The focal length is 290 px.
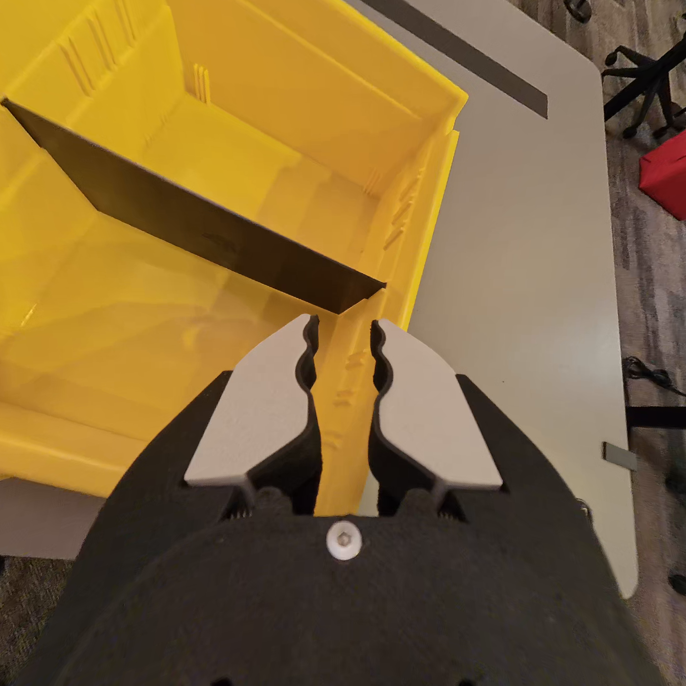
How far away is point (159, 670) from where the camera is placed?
3.7 centimetres

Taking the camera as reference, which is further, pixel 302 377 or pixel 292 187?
pixel 292 187

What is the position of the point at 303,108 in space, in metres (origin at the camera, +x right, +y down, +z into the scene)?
(-0.031, -0.182, 0.223)

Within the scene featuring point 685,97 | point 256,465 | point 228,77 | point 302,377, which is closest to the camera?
point 256,465

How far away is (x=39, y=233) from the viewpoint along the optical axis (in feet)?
0.534

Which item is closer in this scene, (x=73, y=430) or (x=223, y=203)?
(x=73, y=430)

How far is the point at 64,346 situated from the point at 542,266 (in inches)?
17.52

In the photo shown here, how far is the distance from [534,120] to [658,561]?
1819 mm

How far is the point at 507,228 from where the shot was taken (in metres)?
0.332

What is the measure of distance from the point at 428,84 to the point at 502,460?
234 millimetres

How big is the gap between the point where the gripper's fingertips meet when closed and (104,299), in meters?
0.164

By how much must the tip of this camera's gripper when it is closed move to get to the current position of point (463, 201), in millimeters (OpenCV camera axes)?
(133, -147, 176)

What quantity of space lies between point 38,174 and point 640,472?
198.8 centimetres

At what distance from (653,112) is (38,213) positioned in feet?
11.446

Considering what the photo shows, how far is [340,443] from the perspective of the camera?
152mm

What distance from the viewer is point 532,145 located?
382mm

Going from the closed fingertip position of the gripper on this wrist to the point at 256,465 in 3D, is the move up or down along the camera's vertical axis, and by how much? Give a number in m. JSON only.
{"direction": "down", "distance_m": 0.038}

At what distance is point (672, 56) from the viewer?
1.451 m

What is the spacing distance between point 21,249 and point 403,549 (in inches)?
9.09

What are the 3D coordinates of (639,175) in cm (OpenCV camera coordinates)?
(191.1, -108.2, 185.6)

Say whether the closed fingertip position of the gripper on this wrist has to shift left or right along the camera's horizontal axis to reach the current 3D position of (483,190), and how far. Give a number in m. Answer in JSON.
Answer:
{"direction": "right", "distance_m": 0.162}

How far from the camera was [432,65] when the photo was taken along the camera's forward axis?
35.2 centimetres

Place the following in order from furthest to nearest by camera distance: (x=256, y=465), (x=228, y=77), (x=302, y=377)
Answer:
(x=228, y=77)
(x=302, y=377)
(x=256, y=465)

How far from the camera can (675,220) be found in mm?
1881

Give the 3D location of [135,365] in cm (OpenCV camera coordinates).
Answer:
(-13.6, 1.5, 18.9)

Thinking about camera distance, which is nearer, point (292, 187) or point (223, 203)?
point (223, 203)

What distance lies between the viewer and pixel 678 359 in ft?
5.112
